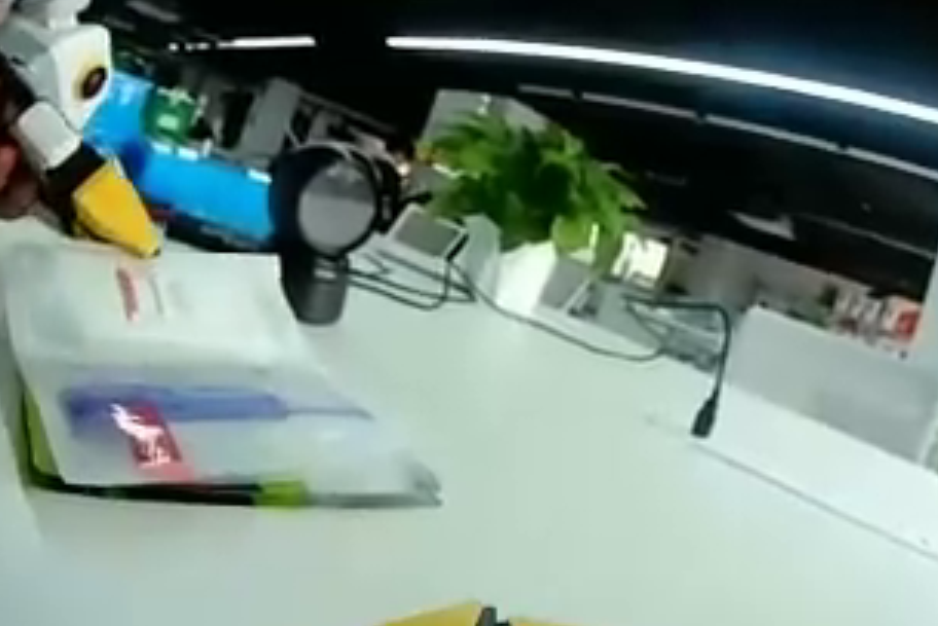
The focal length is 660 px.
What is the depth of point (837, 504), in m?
0.470
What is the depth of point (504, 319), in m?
0.890
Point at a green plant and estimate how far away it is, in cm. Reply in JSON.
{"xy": [535, 183], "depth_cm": 98.1}
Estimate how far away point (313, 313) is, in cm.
48.1
